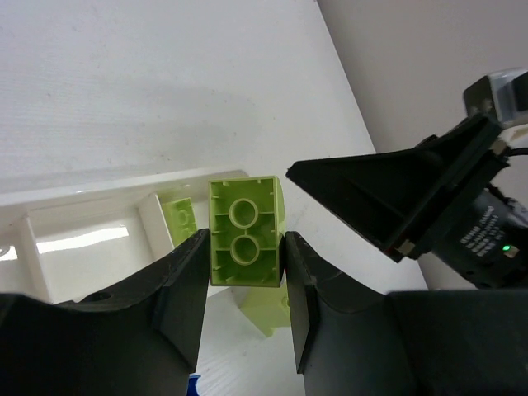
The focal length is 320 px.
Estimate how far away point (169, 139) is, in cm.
33.1
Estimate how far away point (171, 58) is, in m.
0.366
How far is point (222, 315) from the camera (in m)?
0.310
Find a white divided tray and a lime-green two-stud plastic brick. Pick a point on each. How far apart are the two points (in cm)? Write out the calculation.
White divided tray: pixel (100, 198), depth ~ 22.2 cm
Lime-green two-stud plastic brick: pixel (243, 216), depth ~ 14.3 cm
Gap across the image ~ 10.5 cm
Depth gap = 22.2 - 14.3 = 7.9 cm
Distance = sqrt(gap across the image**2 + depth gap**2) = sqrt(10.5**2 + 7.9**2) = 13.1 cm
